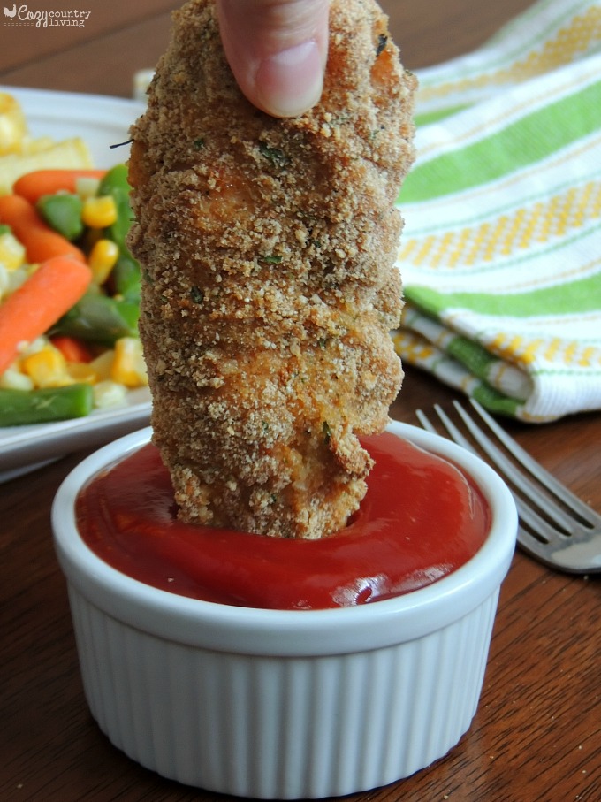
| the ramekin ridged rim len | 8 cm |
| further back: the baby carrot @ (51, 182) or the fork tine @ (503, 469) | The baby carrot |
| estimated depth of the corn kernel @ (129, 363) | 40 cm |
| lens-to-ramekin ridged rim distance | 27 cm |
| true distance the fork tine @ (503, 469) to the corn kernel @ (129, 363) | 10 cm |
